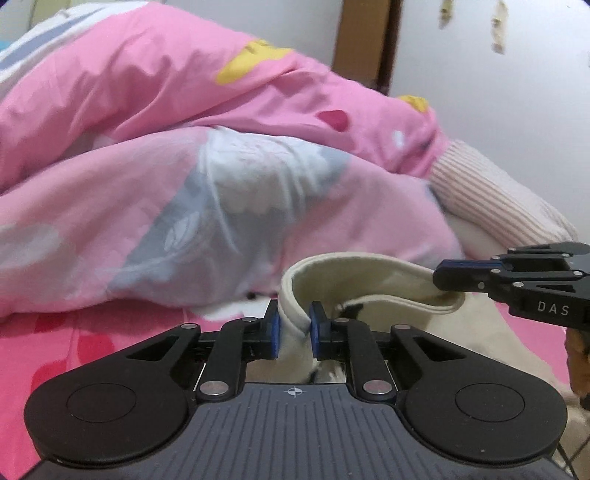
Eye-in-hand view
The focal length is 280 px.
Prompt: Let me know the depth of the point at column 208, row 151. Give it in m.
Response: 0.23

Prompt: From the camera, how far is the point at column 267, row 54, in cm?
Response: 30

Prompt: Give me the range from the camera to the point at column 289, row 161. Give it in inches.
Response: 10

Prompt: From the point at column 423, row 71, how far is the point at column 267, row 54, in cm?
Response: 165

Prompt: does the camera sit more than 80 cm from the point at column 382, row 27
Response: yes

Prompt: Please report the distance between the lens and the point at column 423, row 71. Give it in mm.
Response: 1405

